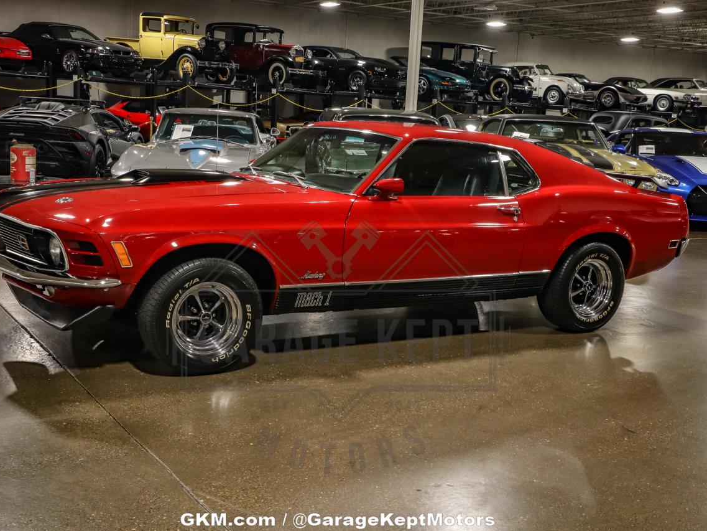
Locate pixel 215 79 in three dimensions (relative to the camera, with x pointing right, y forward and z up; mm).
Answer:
(-3530, 19060, 4738)

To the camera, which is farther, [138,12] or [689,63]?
[689,63]

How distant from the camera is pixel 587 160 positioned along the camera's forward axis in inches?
427

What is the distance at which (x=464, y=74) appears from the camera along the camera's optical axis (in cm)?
2326

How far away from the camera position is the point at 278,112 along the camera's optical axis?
28.3 meters

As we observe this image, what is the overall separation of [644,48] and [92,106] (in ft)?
109

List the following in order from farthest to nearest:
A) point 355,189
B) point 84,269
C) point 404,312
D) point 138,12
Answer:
point 138,12, point 404,312, point 355,189, point 84,269

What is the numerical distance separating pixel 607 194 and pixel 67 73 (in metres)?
16.4

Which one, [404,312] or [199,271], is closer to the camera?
[199,271]

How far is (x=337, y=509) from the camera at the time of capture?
9.55 ft

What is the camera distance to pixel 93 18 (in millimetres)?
23841

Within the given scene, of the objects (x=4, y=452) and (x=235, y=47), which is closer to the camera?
(x=4, y=452)

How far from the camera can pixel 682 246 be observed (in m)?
5.78

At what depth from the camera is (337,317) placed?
220 inches

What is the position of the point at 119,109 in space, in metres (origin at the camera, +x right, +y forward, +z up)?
(-6.10, 19.40, 4.06)

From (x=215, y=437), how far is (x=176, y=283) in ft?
3.01

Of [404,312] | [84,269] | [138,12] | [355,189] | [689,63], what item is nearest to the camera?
[84,269]

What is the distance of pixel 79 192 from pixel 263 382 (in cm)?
153

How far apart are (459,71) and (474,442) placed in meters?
21.0

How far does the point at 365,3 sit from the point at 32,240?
2538 centimetres

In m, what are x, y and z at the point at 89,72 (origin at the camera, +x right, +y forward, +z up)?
(-6.71, 18.90, 4.90)

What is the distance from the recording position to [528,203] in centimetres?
504

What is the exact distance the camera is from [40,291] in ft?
13.2
